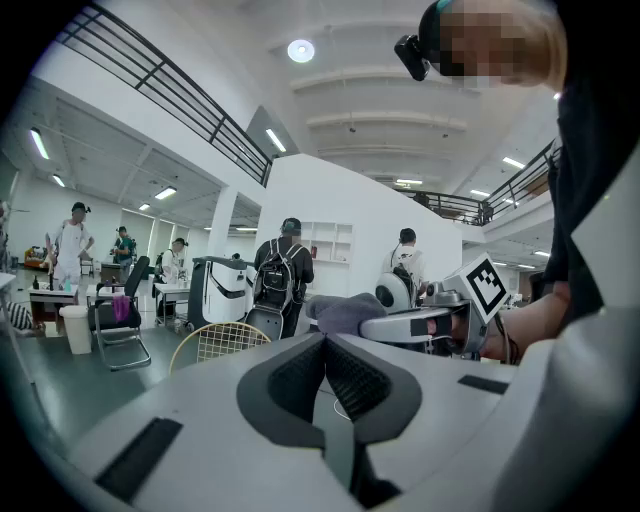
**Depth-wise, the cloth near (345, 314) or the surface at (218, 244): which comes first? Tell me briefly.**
Closer: the cloth near (345, 314)

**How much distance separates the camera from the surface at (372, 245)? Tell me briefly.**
Around 2.30 m.

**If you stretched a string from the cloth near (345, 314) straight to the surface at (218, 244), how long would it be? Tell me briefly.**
2.79 m

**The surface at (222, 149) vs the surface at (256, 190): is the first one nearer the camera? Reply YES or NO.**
YES.

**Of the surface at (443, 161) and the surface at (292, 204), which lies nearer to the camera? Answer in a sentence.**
That would be the surface at (292, 204).

